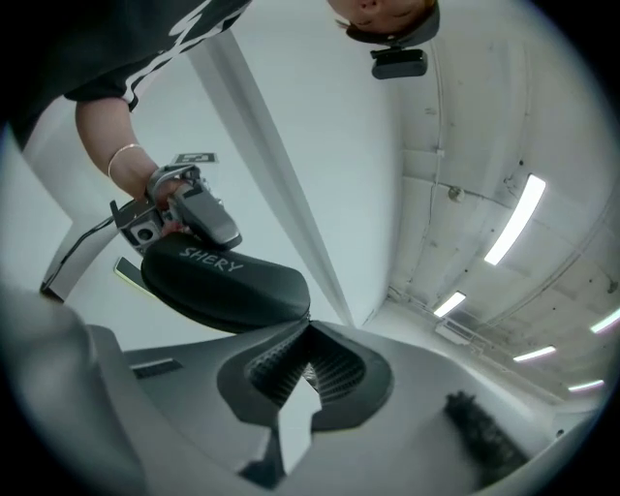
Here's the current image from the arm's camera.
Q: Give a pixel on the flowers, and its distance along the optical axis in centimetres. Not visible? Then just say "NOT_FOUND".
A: NOT_FOUND
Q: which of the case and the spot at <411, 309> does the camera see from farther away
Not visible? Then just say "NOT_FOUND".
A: The spot at <411, 309>.
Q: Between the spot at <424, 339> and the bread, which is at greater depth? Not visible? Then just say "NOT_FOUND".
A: NOT_FOUND
